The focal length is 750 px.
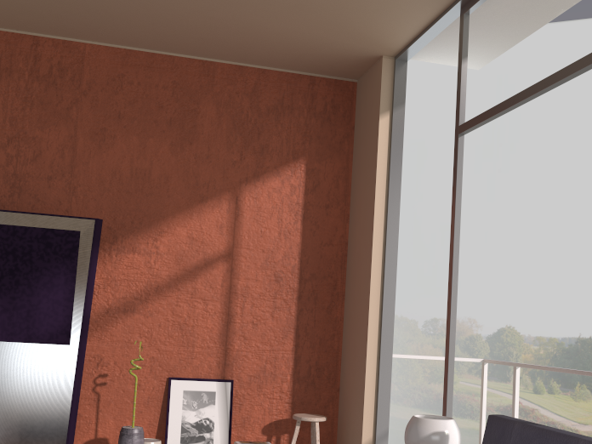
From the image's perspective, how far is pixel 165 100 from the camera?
5532mm

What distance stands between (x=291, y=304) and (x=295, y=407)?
2.50 feet

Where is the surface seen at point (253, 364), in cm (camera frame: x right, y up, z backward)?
(-31, -104, -545)

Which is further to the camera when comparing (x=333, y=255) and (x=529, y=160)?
(x=529, y=160)

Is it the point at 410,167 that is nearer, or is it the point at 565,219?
the point at 565,219

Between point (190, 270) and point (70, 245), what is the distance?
0.91 meters

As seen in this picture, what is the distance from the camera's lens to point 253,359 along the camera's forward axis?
215 inches

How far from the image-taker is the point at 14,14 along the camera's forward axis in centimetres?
506

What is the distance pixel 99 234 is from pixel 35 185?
678mm

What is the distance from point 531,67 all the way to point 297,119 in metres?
18.0

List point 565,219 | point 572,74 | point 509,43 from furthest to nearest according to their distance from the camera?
point 565,219, point 509,43, point 572,74

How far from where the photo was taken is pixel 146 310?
5.32 metres

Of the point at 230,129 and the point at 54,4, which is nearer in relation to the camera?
the point at 54,4

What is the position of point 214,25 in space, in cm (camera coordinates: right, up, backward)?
(-53, 128, -501)

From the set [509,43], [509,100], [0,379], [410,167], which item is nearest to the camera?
[509,100]

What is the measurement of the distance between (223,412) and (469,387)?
17242 millimetres

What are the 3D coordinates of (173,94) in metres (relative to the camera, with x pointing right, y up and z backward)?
(-0.89, 0.92, -5.55)

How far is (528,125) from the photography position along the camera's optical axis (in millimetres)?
21730

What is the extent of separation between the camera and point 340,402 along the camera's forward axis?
217 inches

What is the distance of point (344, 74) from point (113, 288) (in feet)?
7.67

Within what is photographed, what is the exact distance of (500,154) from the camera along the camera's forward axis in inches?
864

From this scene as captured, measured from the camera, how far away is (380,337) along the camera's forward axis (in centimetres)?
508

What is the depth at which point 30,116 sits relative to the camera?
530 centimetres
